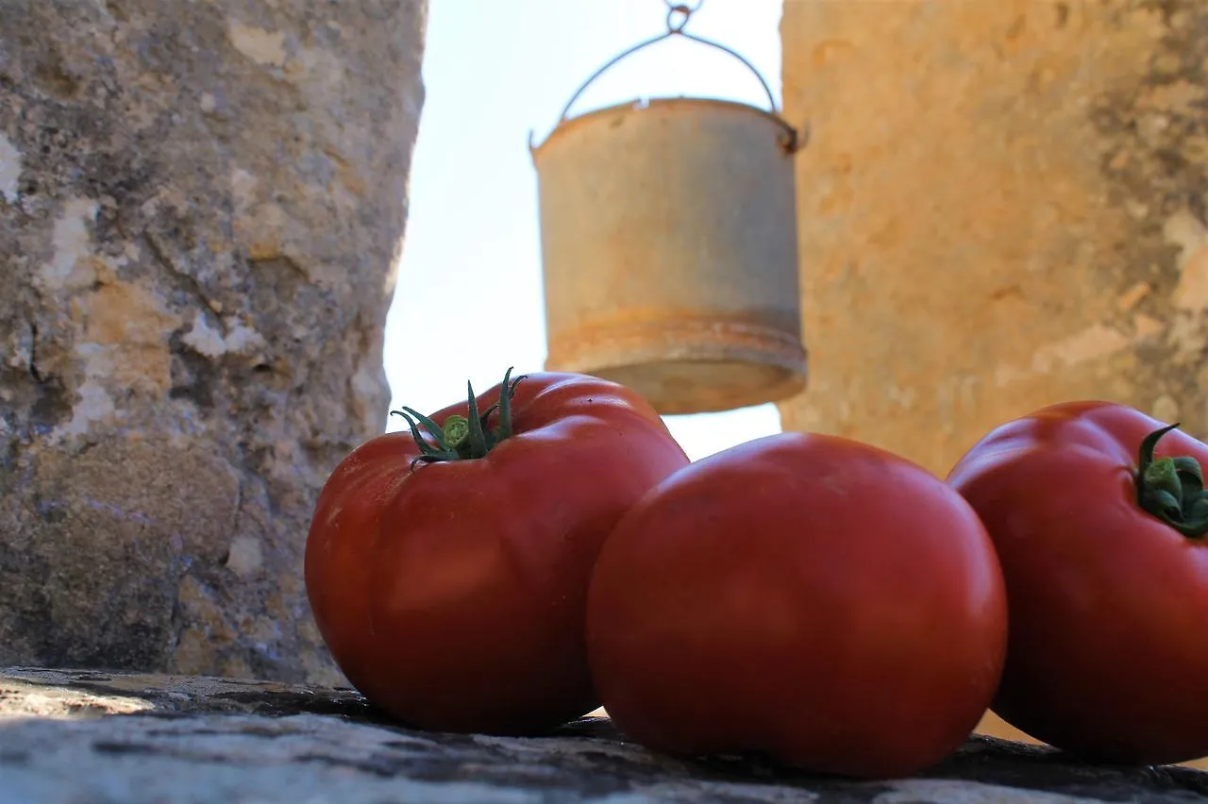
Set the gripper width for the ripe red tomato at (801, 611): how wide is it?
A) 29.4 cm B) 4.2 cm C) 15.4 cm D) 8.1 cm
D
gripper aperture needed for the tomato with green stem at (479, 550)?
A) 14.9 cm B) 8.7 cm
B
Tell which is farther away: the tomato stem at (462, 427) or the ripe red tomato at (801, 611).
A) the ripe red tomato B) the tomato stem
B
